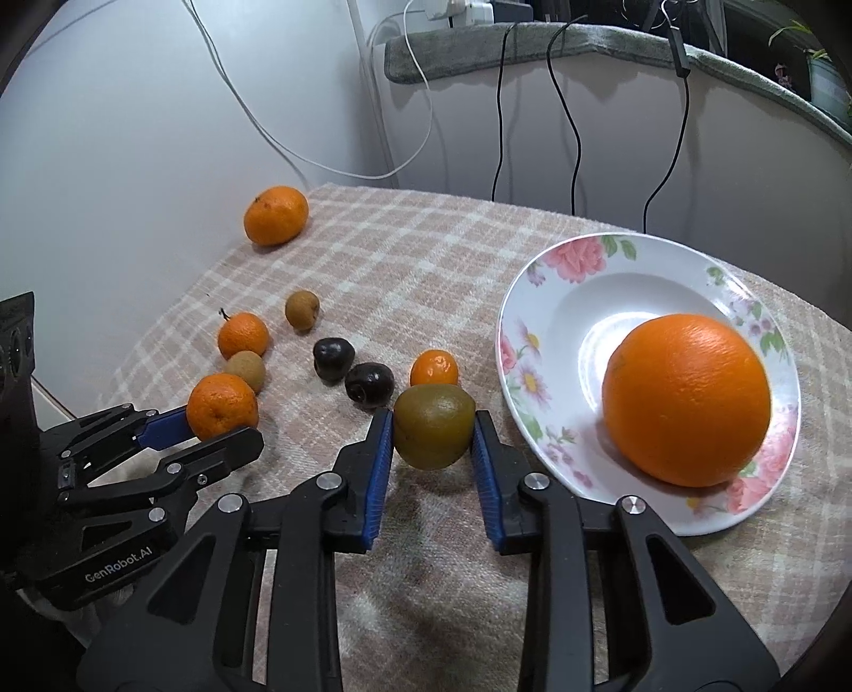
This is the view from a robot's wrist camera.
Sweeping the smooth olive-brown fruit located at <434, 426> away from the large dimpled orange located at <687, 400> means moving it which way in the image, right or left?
left
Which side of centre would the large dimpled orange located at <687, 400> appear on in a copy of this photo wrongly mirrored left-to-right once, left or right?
left
